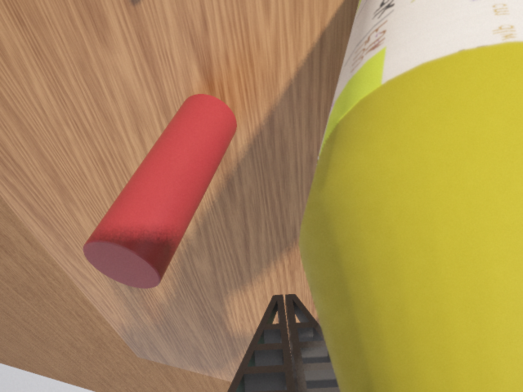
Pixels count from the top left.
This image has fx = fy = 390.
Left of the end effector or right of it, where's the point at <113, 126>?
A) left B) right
A
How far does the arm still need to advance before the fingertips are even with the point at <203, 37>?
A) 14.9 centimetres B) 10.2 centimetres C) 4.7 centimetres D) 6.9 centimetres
C
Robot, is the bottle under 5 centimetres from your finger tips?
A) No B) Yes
A
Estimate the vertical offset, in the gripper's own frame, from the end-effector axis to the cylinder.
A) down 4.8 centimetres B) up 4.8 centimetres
B
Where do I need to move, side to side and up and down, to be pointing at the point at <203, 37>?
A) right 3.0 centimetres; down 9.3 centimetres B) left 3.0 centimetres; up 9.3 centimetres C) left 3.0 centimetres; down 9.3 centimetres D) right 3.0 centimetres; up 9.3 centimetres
B
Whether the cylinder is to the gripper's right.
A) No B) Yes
A
